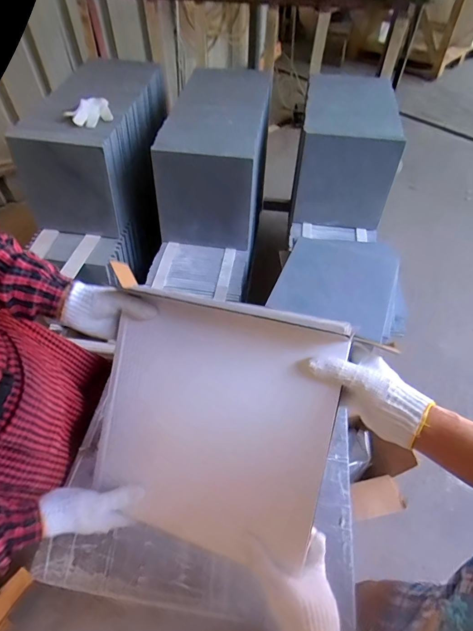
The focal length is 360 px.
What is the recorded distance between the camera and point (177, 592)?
53.3 cm

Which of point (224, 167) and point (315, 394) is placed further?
point (224, 167)

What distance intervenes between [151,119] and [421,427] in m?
1.546

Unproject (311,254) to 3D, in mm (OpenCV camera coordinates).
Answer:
(229, -187, 1091)

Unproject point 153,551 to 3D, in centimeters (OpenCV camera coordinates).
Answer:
(-13.3, 37.6, 56.2)

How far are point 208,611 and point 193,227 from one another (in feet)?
3.448

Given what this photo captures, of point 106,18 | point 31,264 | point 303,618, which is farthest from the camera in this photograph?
point 106,18

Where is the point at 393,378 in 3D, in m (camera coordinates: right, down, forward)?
(0.173, 0.069, 0.391)

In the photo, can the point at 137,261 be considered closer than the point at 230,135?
No

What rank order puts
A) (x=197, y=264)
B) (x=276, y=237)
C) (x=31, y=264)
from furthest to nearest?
(x=276, y=237)
(x=197, y=264)
(x=31, y=264)

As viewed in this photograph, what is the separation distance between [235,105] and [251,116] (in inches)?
3.19

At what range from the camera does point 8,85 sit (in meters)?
1.976

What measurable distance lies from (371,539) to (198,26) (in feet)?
7.133

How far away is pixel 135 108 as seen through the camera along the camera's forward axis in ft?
4.473

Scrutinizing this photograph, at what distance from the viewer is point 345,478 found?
0.639 metres

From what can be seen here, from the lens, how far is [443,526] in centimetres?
108.9

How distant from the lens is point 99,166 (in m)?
1.141

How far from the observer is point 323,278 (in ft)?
3.356

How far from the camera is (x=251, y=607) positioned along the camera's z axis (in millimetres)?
526

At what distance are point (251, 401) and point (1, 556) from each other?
0.335 meters

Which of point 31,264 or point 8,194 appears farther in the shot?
point 8,194

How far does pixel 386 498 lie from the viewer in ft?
2.436

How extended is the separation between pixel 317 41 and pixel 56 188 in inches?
48.18
